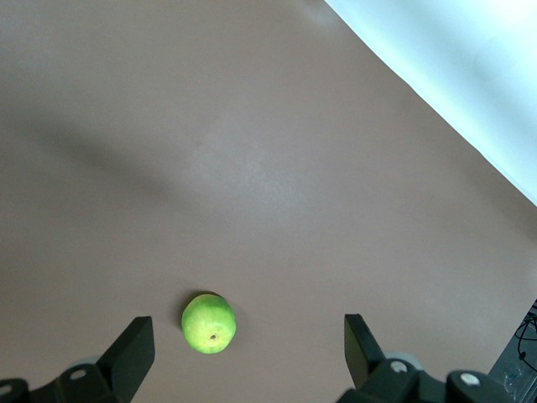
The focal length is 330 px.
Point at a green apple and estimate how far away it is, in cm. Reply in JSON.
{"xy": [207, 322], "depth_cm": 44.3}
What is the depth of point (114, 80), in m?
0.427
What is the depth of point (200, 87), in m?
0.454
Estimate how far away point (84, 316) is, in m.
0.464
